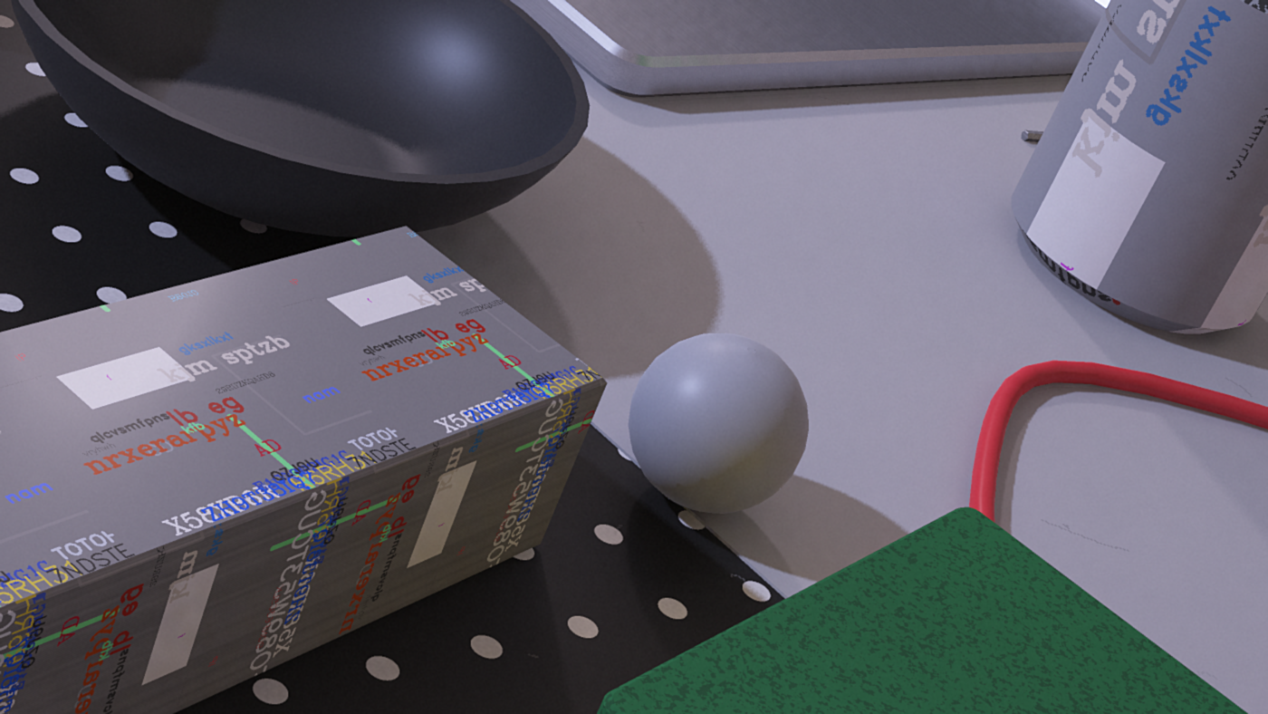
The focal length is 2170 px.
<question>nearer the camera? pixel (76,528) or the bowl located at (319,102)</question>
<answer>The nearer one is pixel (76,528).</answer>
<question>So which is further, pixel (120,524) or the ball located at (718,423)?</question>
<answer>I think the ball located at (718,423).</answer>
<question>From where this photo was taken, how far away is pixel (934,8) in cm?</question>
<answer>Roughly 65.6 cm.</answer>
<question>Need the farther of pixel (1117,549) and pixel (232,461) from the camera.</question>
<answer>Pixel (1117,549) lies farther out.</answer>
<question>camera distance: pixel (175,71) less than pixel (1087,25)?</question>
<answer>Yes.</answer>
